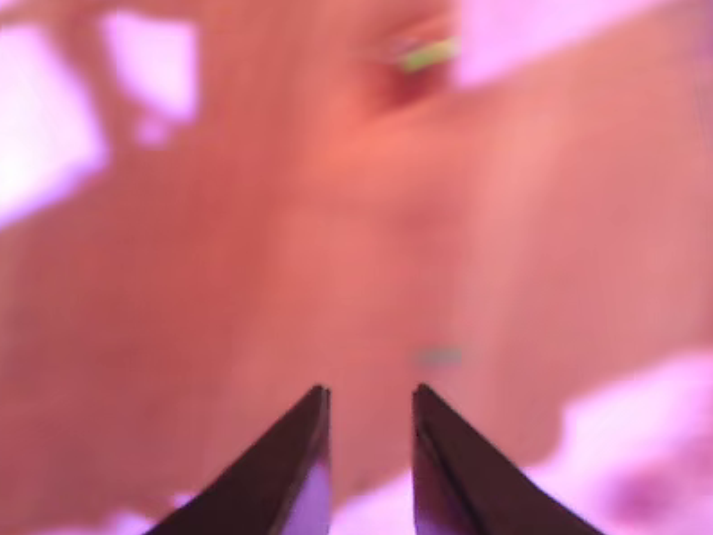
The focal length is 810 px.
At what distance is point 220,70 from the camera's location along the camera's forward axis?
0.147m

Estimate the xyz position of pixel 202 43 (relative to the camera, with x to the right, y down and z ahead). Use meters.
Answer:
(-0.028, -0.040, 0.146)

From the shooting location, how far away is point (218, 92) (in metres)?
0.148

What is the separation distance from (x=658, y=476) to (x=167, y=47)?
5.22 inches

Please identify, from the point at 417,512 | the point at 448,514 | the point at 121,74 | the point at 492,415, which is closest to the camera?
the point at 448,514

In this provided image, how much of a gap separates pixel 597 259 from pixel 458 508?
0.270ft

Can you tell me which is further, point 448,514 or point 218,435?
point 218,435

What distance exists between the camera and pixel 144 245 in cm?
15.2

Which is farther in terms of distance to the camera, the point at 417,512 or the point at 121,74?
the point at 121,74

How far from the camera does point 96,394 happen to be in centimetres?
15.7

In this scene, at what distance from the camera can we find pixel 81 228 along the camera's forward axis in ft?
0.493

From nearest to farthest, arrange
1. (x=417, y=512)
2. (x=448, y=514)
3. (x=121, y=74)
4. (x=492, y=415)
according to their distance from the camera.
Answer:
(x=448, y=514) < (x=417, y=512) < (x=121, y=74) < (x=492, y=415)

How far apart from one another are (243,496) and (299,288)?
0.066 m

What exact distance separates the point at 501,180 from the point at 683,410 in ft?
0.209

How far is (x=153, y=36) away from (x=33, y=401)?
0.237 feet

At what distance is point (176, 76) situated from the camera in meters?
0.147

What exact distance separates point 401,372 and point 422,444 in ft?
0.162

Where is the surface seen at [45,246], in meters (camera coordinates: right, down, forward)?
(-0.057, -0.004, 0.150)

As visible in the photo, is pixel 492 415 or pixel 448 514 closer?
pixel 448 514

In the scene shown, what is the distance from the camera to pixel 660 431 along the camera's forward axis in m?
0.173

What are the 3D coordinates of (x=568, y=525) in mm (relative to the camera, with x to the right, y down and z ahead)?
(23, 28, 88)

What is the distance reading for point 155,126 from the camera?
0.485ft

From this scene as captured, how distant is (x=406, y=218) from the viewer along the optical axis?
157 mm
